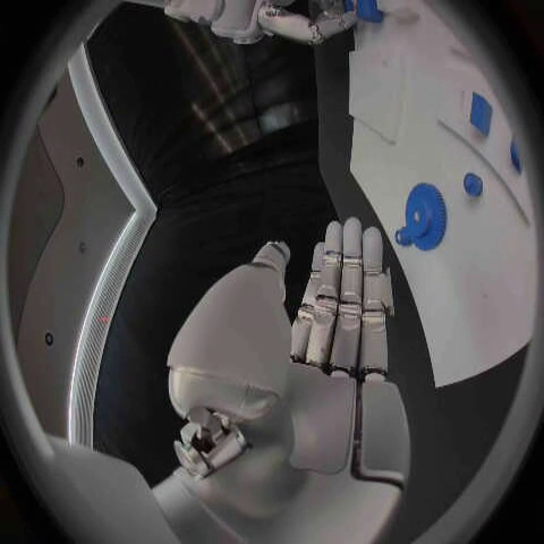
The spot at x=168, y=168 or the spot at x=373, y=163, which one's closer?
the spot at x=373, y=163
What depth does the camera see the spot at x=294, y=187 at?
around 1039 millimetres
Find the distance between the spot at x=198, y=161 and the camera.
around 1178 millimetres
hey which is further back, the spot at x=147, y=321 or the spot at x=261, y=153
the spot at x=261, y=153
